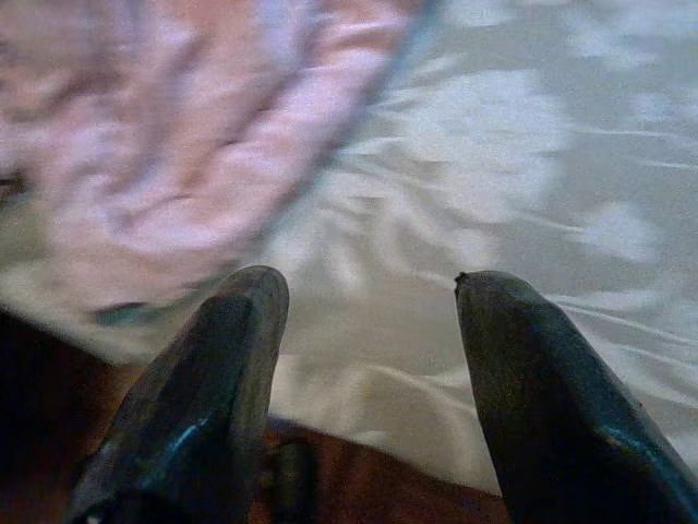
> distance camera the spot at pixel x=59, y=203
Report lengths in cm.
21.3 centimeters
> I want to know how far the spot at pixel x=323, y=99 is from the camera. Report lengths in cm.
23.1 centimeters
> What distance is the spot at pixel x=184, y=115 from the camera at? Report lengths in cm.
21.2 centimeters
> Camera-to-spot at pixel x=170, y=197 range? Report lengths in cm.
21.3 centimeters
